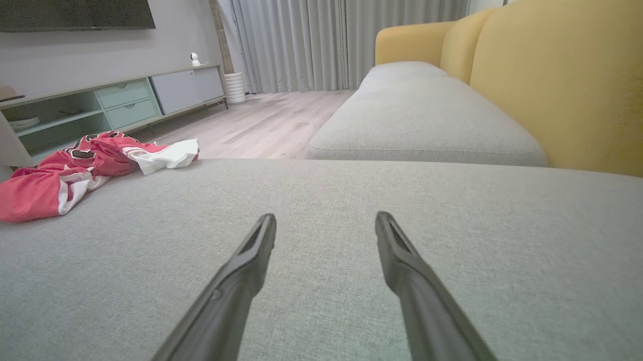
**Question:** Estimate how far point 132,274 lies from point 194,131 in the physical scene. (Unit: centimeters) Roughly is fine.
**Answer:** 232 centimetres

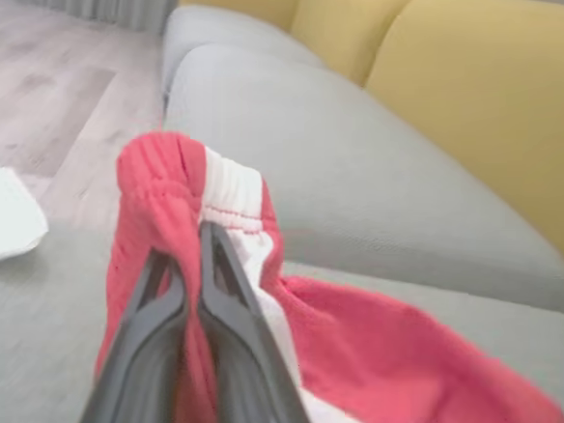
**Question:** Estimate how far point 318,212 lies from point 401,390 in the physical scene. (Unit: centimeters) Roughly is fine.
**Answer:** 38 centimetres

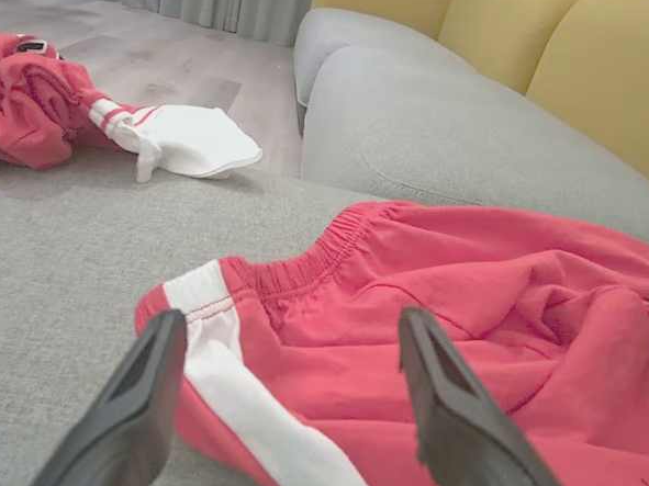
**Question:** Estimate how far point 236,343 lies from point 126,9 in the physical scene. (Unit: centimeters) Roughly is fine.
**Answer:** 368 centimetres

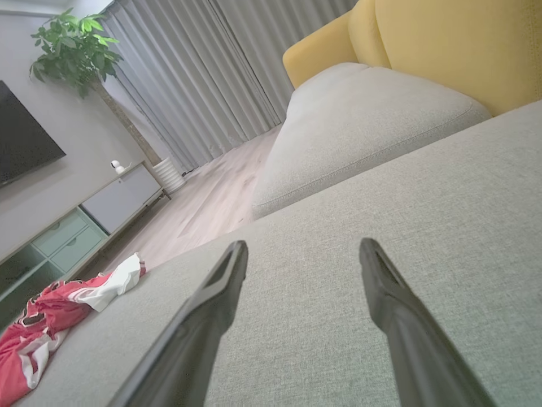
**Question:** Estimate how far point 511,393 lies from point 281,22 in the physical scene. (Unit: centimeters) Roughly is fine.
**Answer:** 378 centimetres

